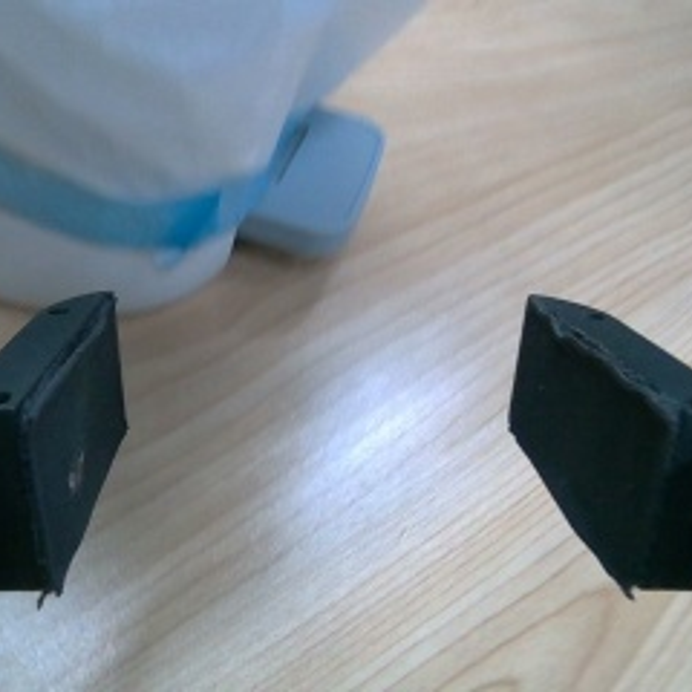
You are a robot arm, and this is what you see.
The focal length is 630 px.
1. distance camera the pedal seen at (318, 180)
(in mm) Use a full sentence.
Along the camera's viewing axis, the pedal seen at (318, 180) is 203 mm out.
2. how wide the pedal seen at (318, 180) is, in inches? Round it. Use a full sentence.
In reality, the pedal seen at (318, 180) is 1 in wide.
